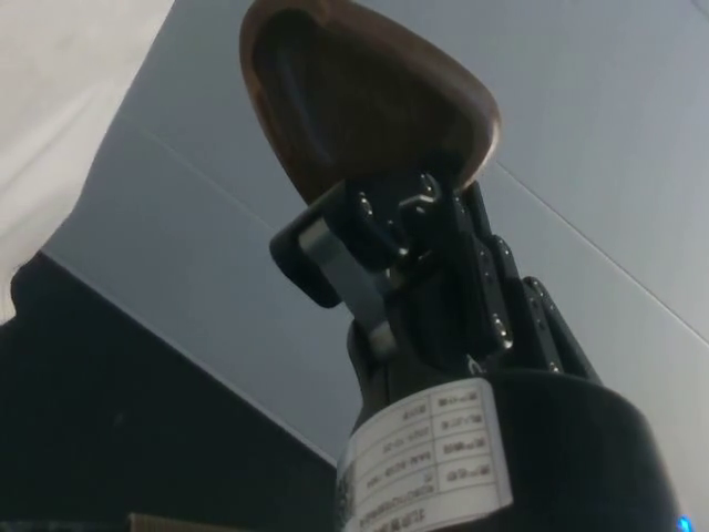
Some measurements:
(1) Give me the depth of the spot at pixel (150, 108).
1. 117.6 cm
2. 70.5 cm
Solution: 1
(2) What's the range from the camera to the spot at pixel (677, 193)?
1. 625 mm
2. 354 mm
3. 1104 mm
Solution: 3
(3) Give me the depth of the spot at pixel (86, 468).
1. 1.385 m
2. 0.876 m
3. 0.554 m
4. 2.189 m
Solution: 1
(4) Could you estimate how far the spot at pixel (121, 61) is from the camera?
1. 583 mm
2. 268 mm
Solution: 1
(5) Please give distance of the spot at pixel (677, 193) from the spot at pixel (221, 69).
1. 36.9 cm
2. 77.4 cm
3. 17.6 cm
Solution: 2
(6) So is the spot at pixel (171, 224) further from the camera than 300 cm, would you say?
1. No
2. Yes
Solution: 1
